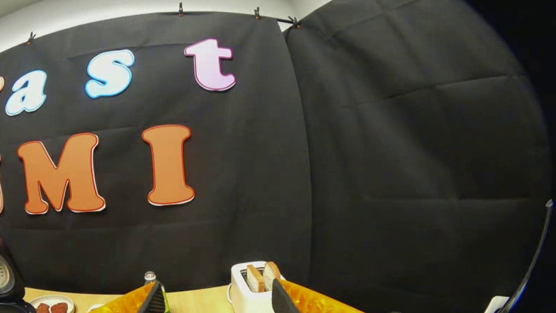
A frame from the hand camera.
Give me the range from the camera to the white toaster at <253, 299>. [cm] 41.2
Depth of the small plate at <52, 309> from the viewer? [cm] 27.4
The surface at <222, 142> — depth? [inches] 31.5
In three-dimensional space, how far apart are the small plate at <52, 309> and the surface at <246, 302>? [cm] 68.6
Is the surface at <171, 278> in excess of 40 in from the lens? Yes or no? no
